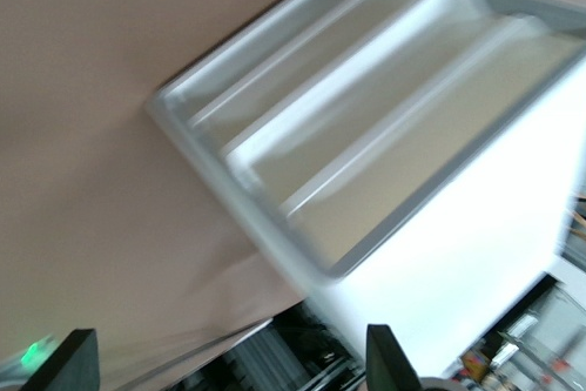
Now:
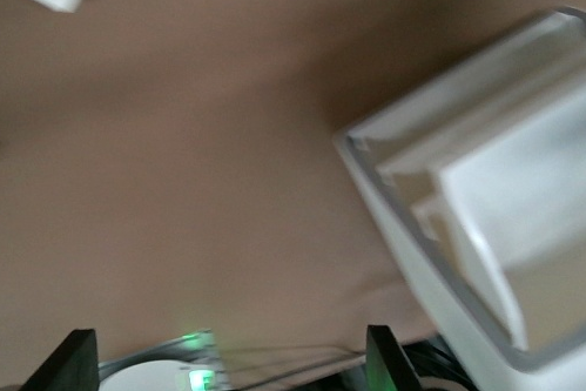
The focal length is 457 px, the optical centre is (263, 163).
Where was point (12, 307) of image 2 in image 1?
out of view
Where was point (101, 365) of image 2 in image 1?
out of view
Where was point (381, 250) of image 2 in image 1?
[229, 219]
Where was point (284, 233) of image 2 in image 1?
[116, 212]
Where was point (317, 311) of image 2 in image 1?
[175, 296]
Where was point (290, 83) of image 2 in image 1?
[83, 38]
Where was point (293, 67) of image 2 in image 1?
[82, 18]
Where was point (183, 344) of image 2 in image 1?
[22, 362]
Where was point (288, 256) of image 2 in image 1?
[127, 239]
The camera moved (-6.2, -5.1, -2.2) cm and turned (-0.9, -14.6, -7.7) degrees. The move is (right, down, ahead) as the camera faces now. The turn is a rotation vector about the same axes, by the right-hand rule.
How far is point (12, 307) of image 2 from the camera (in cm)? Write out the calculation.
In image 1: out of view, so can't triangulate
Depth by eye ≈ 49.6 cm
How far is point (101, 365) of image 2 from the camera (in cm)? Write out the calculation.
In image 1: out of view, so can't triangulate
Depth by eye ≈ 60.2 cm
